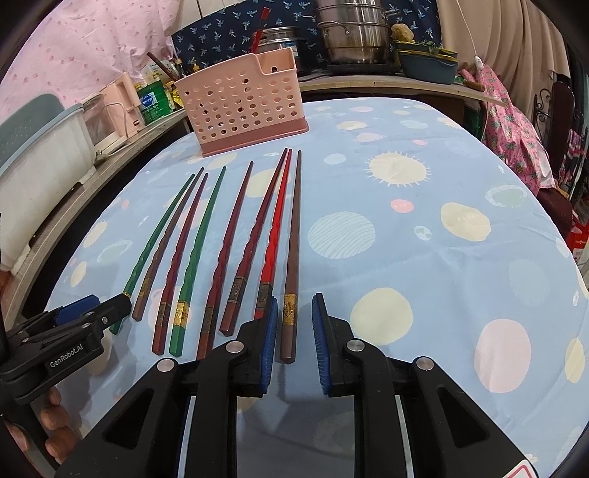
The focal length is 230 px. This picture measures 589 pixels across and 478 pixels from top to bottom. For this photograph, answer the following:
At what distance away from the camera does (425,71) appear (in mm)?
498

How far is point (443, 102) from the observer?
0.55m

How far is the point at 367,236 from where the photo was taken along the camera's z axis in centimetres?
15.6

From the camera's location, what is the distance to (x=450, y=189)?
0.17 meters

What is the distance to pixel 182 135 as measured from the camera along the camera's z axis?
0.62 metres

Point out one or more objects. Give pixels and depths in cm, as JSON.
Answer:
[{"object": "brown chopstick", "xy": [292, 250], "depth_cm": 16.1}, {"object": "pink basket", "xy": [240, 109], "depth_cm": 29.5}]

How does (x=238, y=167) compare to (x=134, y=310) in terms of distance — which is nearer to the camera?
(x=134, y=310)

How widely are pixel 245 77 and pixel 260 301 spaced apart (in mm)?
303

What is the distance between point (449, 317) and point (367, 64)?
2.900 ft

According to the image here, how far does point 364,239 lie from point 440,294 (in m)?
0.07

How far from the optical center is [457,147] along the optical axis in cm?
22.4

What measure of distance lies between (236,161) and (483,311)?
0.32 metres

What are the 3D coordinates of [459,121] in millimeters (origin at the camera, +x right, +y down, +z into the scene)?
(614, -474, 593)

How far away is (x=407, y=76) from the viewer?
0.59 metres

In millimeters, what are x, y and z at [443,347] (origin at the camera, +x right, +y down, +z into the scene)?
(78, 53, 93)

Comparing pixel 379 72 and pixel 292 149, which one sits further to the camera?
pixel 379 72

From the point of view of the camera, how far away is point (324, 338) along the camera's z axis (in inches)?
3.09

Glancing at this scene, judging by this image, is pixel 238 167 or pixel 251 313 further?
pixel 238 167
